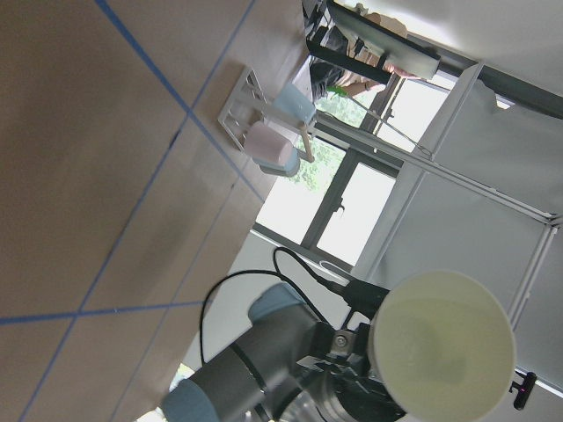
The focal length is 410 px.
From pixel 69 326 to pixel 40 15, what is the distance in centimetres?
50.5

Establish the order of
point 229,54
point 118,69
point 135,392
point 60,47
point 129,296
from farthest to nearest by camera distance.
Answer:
point 135,392
point 129,296
point 229,54
point 118,69
point 60,47

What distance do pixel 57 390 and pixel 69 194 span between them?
42.3cm

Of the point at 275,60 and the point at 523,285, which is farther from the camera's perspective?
the point at 523,285

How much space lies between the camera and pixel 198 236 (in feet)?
3.466

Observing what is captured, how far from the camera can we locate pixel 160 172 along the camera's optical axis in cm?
73.8

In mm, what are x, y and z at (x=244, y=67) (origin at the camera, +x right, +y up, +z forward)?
(-79, 305, 852)

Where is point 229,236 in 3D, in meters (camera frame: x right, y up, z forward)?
(-0.167, -0.075, 1.298)

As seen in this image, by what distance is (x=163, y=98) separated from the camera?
0.643 meters

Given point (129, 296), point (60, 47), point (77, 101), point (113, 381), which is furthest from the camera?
point (113, 381)

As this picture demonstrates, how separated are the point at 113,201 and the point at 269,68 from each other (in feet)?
1.705

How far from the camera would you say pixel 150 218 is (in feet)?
2.575

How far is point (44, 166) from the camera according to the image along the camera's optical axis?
48.9 cm

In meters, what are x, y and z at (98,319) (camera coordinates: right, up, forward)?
(-0.346, -0.201, 0.774)

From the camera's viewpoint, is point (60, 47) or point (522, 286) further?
point (522, 286)

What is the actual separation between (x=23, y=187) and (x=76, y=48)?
0.560 ft

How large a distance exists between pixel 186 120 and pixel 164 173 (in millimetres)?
107

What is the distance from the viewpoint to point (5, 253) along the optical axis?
0.495 metres

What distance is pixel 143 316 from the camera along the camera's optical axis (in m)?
0.963

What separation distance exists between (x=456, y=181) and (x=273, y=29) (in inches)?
34.51

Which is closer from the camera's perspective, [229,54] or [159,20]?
[159,20]

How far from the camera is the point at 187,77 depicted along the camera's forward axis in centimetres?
67.9

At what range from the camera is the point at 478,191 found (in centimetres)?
141.0
